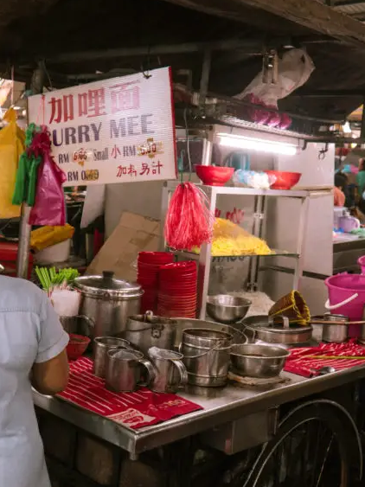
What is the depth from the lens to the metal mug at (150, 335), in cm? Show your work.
Edges: (124, 333), (175, 333)
Actual size parallel to the image plane ≈ 26.7 cm
Size in the image = 175 − 124 = 51 px
Focal length ≈ 610 px
Depth = focal length × actual size ÷ size in the image = 610 × 26.7 ÷ 51 = 319.4 cm
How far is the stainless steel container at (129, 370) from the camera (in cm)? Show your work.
Edges: (105, 370), (154, 370)
Actual size parallel to the image plane ≈ 23.2 cm
Size in the image = 154 − 105 = 49 px
Depth = focal length × actual size ÷ size in the image = 610 × 23.2 ÷ 49 = 288.8 cm
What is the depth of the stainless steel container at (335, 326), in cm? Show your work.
Edges: (334, 314), (334, 343)
Actual size parallel to the image plane ≈ 18.6 cm
Size in the image = 343 − 314 = 29 px
Depth = focal length × actual size ÷ size in the image = 610 × 18.6 ÷ 29 = 391.2 cm
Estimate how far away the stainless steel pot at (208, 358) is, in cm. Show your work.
Edges: (205, 329), (205, 388)
Actual size parallel to the image plane ≈ 28.9 cm
Size in the image = 388 − 329 = 59 px
Depth = focal length × actual size ÷ size in the image = 610 × 28.9 ÷ 59 = 298.8 cm
